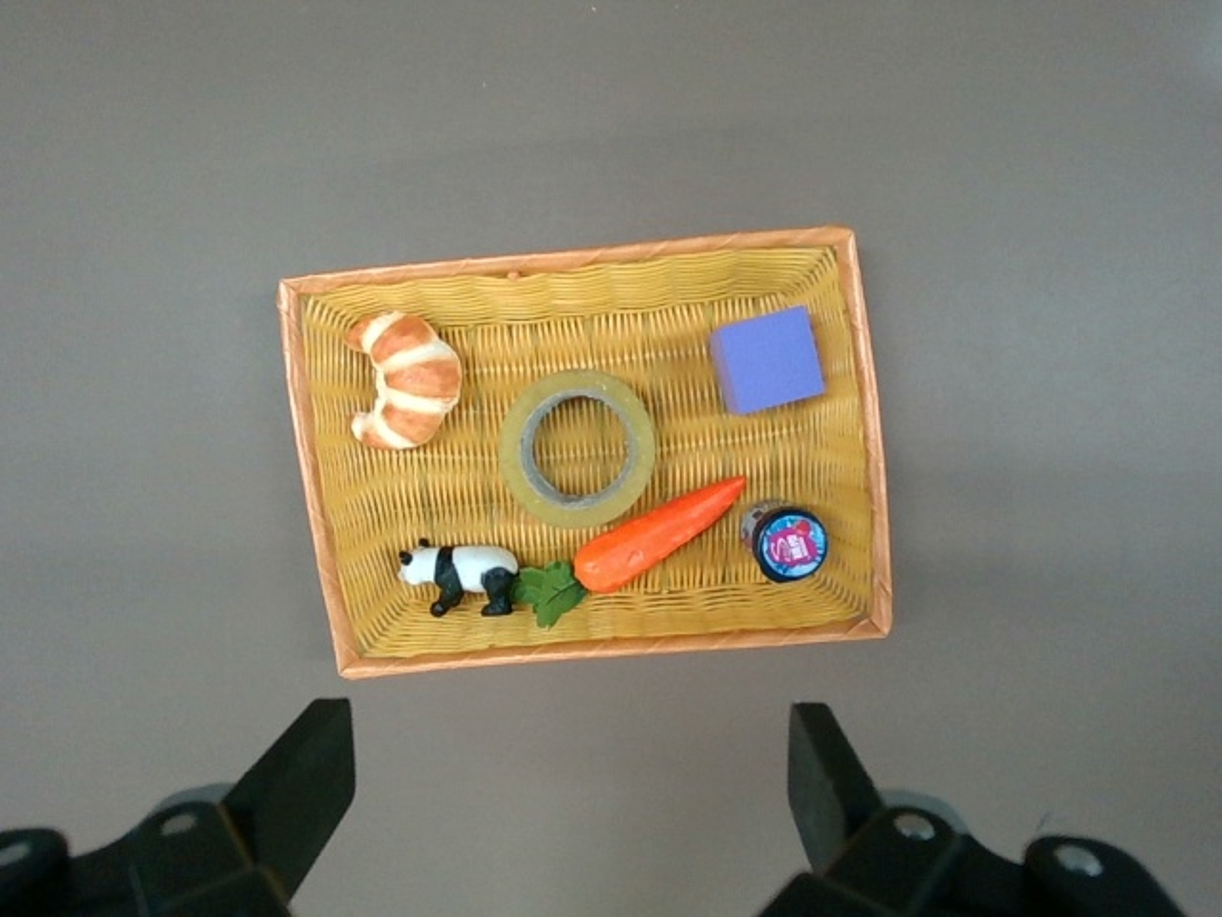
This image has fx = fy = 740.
(1) The basket at x=631, y=314 — how long is it (cm)?
Solution: 40
(2) Determine the physical width of the tape at x=566, y=511. [cm]
Solution: 11
(3) Exceeds 60 cm in width: the basket at x=631, y=314? Yes or no?
Solution: no
